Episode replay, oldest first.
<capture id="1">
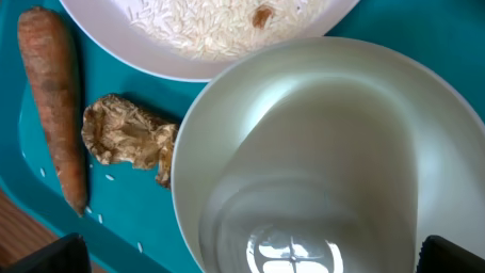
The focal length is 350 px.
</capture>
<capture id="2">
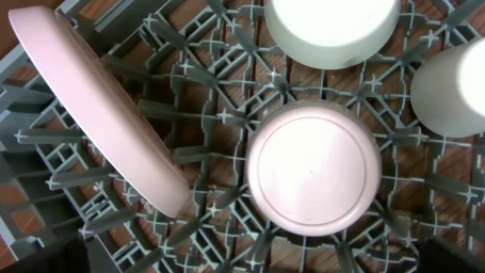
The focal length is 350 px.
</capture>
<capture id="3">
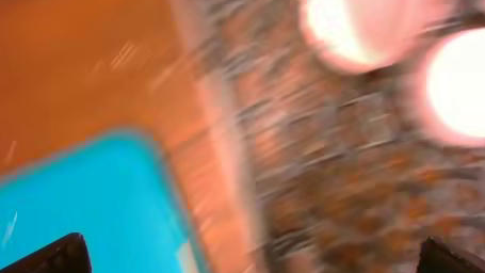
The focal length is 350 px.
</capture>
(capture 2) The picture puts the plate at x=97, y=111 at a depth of nineteen centimetres.
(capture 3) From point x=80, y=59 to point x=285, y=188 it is twenty-nine centimetres.
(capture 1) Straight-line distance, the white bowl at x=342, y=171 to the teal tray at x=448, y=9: ten centimetres.
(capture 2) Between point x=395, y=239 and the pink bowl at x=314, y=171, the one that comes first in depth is the pink bowl at x=314, y=171.
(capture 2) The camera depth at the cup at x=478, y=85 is twenty-two centimetres.
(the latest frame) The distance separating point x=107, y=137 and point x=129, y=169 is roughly five centimetres.
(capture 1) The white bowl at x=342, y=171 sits eight centimetres from the camera.
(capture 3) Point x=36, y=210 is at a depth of forty-two centimetres.
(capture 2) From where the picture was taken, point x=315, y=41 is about twenty-seven centimetres away.
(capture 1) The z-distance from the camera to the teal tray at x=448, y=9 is fourteen centimetres.
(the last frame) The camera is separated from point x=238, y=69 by forty centimetres.
